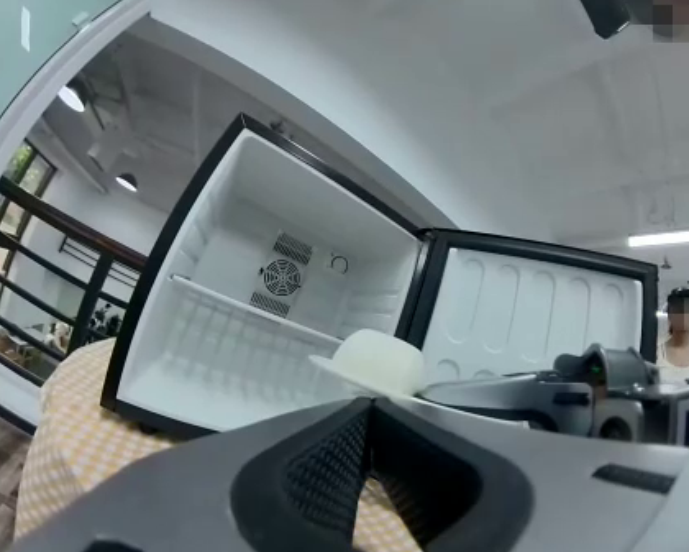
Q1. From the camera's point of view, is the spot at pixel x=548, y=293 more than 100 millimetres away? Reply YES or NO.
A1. YES

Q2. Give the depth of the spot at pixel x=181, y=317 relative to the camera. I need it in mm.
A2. around 451 millimetres

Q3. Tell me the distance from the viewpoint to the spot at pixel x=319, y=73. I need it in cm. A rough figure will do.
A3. around 140 centimetres

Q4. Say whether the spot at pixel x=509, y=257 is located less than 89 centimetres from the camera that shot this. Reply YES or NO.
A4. YES

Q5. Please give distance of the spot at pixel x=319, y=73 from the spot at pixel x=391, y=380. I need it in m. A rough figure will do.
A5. around 1.91 metres

